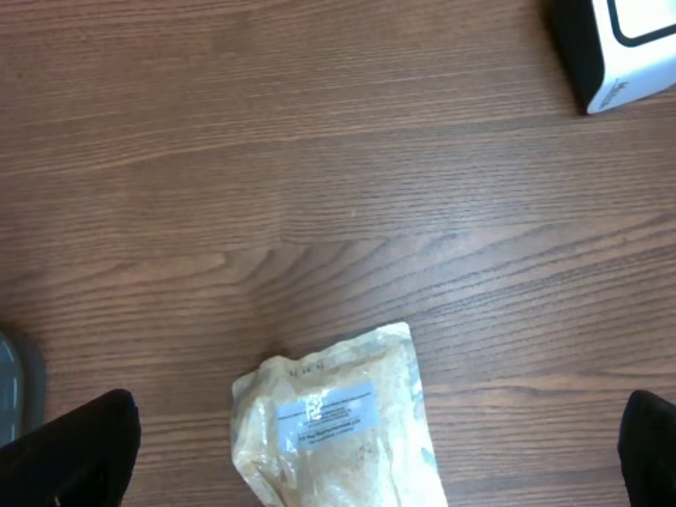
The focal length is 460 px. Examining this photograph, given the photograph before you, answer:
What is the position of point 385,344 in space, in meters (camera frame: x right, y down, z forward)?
(0.037, 0.070, 0.352)

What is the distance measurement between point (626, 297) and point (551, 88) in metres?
0.185

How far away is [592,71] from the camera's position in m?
0.330

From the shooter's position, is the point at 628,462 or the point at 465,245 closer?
the point at 628,462

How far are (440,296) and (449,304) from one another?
1.0cm

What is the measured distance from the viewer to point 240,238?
0.375 metres

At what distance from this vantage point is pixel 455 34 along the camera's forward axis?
0.385 metres

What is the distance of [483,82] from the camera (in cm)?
37.8

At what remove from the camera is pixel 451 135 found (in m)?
0.374

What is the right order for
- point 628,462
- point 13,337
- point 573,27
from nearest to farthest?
1. point 628,462
2. point 573,27
3. point 13,337

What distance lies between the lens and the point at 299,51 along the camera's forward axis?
1.287 ft

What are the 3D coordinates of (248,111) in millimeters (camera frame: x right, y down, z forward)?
(-74, -118, 388)

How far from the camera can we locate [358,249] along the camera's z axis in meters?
0.367

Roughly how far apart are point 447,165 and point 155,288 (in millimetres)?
255

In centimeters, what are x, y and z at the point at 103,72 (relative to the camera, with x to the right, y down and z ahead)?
(-19.8, -15.4, 40.2)

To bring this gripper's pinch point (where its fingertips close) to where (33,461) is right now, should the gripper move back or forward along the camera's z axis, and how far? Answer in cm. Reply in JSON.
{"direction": "back", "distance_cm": 2.5}

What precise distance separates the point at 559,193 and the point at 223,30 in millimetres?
316

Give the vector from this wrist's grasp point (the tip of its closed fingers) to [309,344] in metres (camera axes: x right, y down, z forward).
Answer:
(-0.028, 0.037, 0.266)

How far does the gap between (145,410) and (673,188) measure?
461mm

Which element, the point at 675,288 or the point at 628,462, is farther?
the point at 675,288

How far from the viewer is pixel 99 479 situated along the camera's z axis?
0.086 m

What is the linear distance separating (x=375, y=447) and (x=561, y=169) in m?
0.263

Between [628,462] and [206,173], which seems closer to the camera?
[628,462]

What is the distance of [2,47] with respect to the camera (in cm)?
41.1

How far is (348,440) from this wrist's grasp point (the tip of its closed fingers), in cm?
24.9

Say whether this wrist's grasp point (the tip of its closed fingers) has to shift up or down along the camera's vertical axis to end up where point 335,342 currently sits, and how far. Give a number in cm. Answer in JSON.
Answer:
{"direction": "down", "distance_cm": 3.6}

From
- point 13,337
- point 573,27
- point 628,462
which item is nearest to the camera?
point 628,462
